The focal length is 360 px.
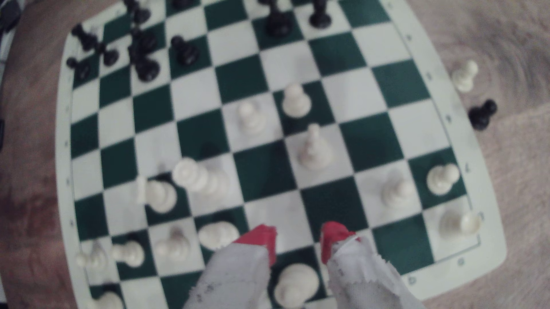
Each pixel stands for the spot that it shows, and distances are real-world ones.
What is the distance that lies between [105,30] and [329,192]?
0.866ft

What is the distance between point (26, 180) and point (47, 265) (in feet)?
0.305

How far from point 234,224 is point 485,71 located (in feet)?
0.739

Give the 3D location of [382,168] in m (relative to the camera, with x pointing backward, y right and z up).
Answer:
(-0.227, 0.061, -0.005)

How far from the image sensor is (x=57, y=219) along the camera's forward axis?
24.7cm

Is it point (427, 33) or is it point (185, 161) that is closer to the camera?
point (185, 161)

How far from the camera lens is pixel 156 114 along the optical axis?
254 mm

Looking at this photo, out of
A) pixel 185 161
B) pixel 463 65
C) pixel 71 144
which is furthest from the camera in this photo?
pixel 71 144

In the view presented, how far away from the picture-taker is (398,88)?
237 mm

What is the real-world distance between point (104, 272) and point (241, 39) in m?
0.215

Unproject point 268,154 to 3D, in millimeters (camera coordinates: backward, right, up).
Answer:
(-237, -14, 5)

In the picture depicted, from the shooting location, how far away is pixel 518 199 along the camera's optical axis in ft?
0.688

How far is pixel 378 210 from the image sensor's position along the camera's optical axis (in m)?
0.221

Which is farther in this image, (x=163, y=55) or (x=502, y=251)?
(x=163, y=55)

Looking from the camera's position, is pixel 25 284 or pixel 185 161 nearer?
pixel 185 161

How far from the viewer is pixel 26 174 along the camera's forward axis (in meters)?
0.264

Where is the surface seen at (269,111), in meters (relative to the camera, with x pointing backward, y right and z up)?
(-0.244, -0.013, 0.035)

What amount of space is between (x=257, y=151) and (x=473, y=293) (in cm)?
18.6

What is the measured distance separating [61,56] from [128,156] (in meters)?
0.169

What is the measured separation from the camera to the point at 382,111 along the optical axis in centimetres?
23.5

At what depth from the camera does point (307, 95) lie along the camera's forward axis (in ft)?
0.799

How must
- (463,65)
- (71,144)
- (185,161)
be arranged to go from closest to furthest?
(185,161), (463,65), (71,144)

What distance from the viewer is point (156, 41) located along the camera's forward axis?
0.873 feet
